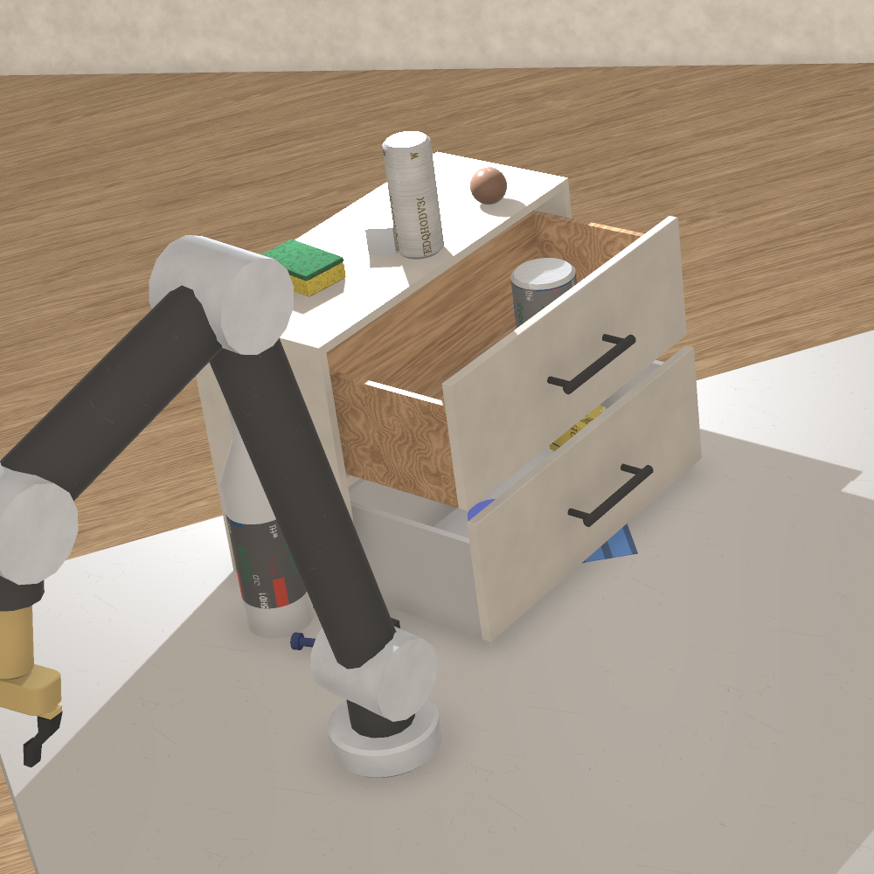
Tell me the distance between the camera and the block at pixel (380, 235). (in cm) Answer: 262 centimetres
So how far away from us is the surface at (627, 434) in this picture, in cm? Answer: 266 centimetres
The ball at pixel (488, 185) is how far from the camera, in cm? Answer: 269 centimetres
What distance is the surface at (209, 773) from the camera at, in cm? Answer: 242 centimetres
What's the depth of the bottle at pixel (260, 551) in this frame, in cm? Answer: 255 centimetres
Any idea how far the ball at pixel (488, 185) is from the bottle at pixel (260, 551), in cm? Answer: 50 centimetres
